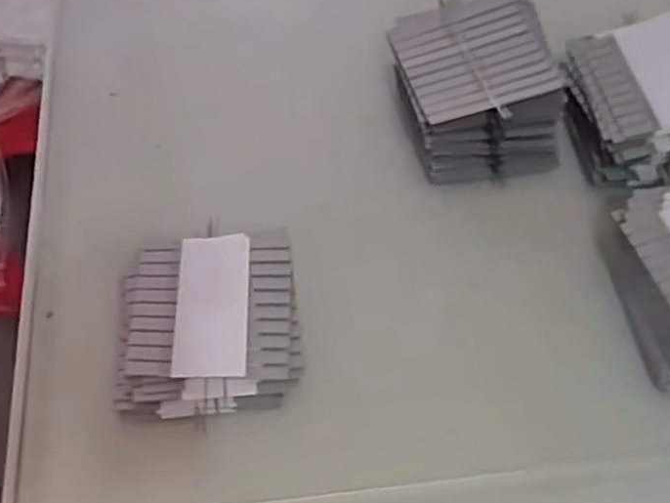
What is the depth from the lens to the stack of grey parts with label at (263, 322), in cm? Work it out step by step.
Opposite edges: (208, 236), (208, 416)
Physical size across the view: about 9.0 cm
Apparent size = 416 - 236 = 180 px
Focal length: about 700 px
Distance = focal length * physical size / apparent size = 700 * 9.0 / 180 = 35.0 cm
